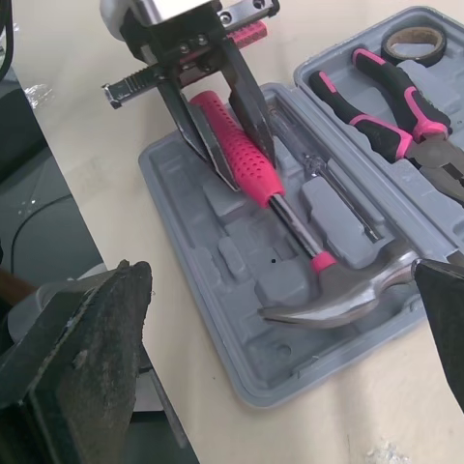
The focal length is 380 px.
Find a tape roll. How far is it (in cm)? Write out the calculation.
Location: (417, 36)
Edge pixels: (382, 43), (445, 47)
Size in the image = sqrt((445 - 382)^2 + (47 - 43)^2) = 63 px
Physical size ≈ 4.5 cm
Distance = focal length * physical size / size in the image = 380 * 4.5 / 63 = 27.1 cm
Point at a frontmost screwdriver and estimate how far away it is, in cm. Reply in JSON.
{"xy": [313, 164], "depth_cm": 24.5}
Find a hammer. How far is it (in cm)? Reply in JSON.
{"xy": [350, 292], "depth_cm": 19.0}
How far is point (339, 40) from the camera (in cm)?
32.1
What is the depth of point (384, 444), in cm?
17.3
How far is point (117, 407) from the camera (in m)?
0.073
